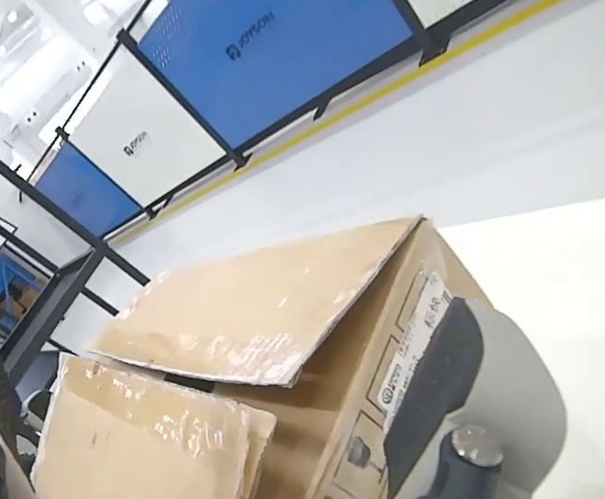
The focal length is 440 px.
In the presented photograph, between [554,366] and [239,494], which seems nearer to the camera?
[239,494]

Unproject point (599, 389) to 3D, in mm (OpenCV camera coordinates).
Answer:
(178, 86, 285)

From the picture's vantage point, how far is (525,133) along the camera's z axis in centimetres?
148.8

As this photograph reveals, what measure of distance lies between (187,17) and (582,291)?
106.15 inches

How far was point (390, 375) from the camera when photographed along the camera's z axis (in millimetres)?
202

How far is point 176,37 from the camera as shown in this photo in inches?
103.14

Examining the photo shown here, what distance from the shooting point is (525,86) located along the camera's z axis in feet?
5.453

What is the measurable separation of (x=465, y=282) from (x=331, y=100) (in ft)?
8.875

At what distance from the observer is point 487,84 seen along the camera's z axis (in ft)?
6.037

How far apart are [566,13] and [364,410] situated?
210.1cm

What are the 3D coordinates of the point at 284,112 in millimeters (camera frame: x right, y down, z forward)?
(-134, -825, 2845)

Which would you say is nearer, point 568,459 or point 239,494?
point 239,494

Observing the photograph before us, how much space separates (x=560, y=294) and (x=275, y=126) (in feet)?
9.013

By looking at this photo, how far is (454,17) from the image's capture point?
2.217 m

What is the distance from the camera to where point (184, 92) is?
289.5 cm

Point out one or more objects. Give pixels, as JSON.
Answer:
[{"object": "box", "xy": [151, 459]}]

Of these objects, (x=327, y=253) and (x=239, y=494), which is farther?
(x=327, y=253)

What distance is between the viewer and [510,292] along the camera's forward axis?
0.371 meters
